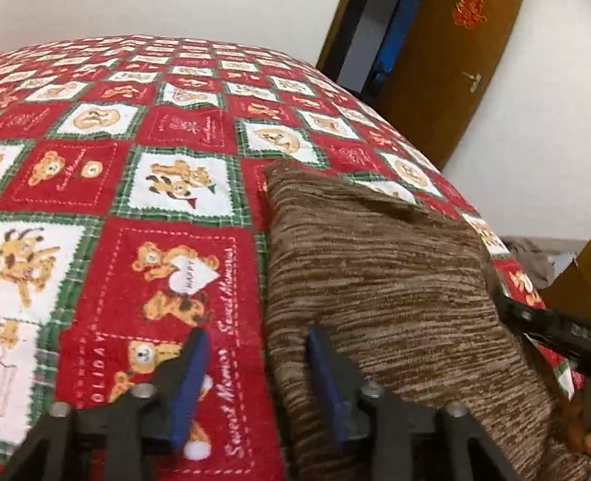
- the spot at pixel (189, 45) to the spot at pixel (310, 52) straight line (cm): 143.3
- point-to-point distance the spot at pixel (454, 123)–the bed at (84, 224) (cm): 226.4
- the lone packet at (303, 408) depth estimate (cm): not visible
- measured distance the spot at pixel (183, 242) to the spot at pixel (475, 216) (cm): 40.1
